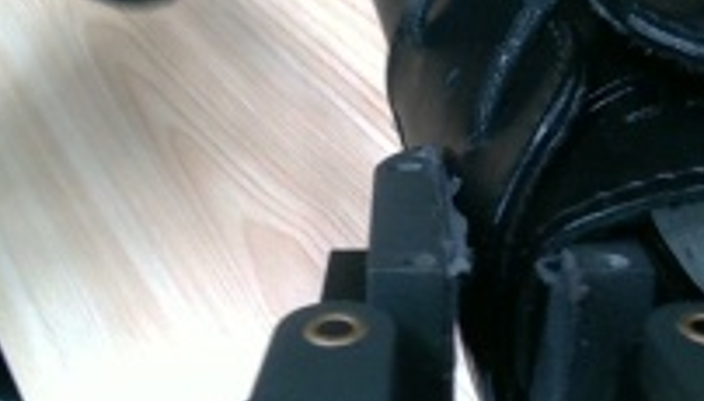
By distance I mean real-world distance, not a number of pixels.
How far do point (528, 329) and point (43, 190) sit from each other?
11.95 inches

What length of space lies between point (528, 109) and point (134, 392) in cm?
22.6

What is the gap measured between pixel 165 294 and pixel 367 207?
9.2cm

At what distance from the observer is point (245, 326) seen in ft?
0.826

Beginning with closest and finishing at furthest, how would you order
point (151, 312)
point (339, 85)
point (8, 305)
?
point (339, 85) < point (151, 312) < point (8, 305)

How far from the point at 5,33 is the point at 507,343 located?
0.378 m

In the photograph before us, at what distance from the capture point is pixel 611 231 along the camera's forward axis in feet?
0.263

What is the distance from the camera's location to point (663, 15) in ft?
0.264

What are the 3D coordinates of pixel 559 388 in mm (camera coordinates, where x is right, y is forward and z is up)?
(22, 78, -20)

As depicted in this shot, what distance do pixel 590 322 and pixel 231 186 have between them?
0.674ft

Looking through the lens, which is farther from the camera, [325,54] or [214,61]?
[214,61]

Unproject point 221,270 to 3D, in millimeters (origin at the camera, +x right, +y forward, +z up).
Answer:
(-44, 264, -23)

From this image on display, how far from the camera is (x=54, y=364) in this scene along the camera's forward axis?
0.313 m

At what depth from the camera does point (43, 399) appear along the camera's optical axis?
0.313m

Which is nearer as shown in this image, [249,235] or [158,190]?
[249,235]

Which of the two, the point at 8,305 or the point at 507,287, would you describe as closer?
the point at 507,287

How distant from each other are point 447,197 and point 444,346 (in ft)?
0.068

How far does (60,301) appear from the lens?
1.044ft

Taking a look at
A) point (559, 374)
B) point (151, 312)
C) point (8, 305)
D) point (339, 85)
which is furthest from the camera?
point (8, 305)

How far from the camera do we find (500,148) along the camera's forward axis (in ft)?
0.304

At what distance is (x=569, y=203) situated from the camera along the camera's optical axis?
0.269 ft

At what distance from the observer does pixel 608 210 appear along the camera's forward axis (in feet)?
0.260

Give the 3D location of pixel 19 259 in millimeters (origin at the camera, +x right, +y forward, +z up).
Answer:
(-144, 344, -25)
